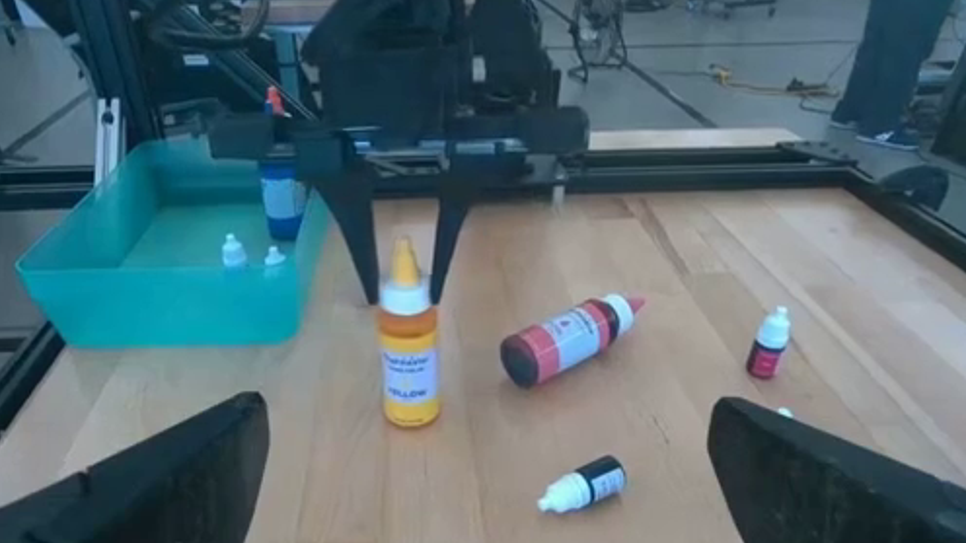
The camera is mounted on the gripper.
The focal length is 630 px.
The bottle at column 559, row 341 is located 30 cm from the end effector's fingertips.
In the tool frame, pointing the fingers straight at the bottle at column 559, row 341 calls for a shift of 7 cm right and 10 cm down.
